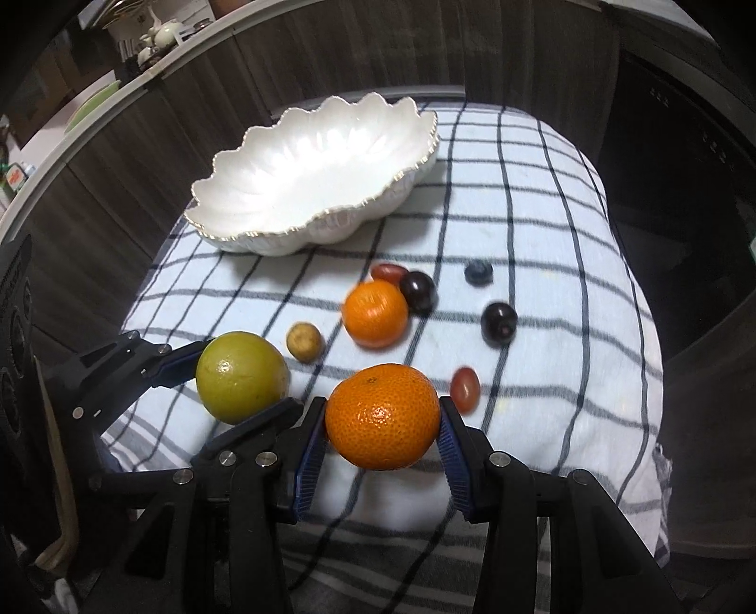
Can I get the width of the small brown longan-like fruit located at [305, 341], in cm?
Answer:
2.9 cm
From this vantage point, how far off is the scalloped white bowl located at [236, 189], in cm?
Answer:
30.7 cm
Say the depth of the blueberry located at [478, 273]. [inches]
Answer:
7.9 in
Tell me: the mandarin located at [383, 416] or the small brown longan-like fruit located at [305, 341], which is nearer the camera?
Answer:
the mandarin
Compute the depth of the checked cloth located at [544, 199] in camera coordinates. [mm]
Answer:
238 mm
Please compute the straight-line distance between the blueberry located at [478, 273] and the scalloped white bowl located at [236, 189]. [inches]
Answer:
12.1 in
